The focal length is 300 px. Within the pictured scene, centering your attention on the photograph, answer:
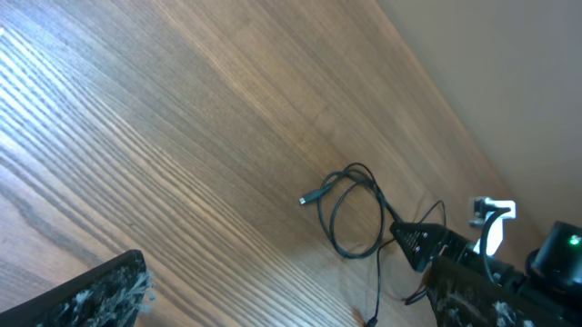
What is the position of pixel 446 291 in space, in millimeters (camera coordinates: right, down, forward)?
(45, 37, 85)

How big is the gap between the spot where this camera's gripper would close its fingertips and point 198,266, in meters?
0.258

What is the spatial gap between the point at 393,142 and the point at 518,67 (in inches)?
11.30

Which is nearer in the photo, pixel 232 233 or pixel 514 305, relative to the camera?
pixel 514 305

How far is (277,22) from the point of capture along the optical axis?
0.434 metres

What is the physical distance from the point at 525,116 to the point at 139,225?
74.3 centimetres

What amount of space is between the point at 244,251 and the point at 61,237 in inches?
7.03

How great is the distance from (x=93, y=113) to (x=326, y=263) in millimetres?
332

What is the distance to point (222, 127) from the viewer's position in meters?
0.360

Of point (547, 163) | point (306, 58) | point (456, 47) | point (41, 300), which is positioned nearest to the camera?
point (41, 300)

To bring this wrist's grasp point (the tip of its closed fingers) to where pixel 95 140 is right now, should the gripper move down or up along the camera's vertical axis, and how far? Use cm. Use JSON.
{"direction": "up", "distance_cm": 5.7}

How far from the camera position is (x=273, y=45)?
42.3 centimetres

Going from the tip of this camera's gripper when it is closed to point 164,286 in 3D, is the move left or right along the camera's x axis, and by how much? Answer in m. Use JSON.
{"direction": "left", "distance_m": 0.129}

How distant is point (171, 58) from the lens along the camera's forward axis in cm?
34.0

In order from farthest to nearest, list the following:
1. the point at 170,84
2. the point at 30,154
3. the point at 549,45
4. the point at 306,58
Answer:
1. the point at 549,45
2. the point at 306,58
3. the point at 170,84
4. the point at 30,154

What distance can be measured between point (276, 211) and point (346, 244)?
5.10 inches

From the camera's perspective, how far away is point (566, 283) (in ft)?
0.967

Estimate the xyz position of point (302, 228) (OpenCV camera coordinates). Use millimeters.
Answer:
(15, 87, 400)

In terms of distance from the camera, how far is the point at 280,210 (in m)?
0.386

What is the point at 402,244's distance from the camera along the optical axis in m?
0.405

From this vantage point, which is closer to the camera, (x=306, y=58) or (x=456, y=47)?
(x=306, y=58)

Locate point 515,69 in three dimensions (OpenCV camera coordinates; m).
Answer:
(0.431, -0.182, 0.562)

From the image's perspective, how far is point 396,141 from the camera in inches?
21.33

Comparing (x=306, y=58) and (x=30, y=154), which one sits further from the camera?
(x=306, y=58)

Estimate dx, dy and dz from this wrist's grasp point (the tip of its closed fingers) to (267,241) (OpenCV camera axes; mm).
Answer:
(-29, 63, 274)

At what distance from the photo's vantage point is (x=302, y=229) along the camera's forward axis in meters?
0.400

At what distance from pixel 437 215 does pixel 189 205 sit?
475mm
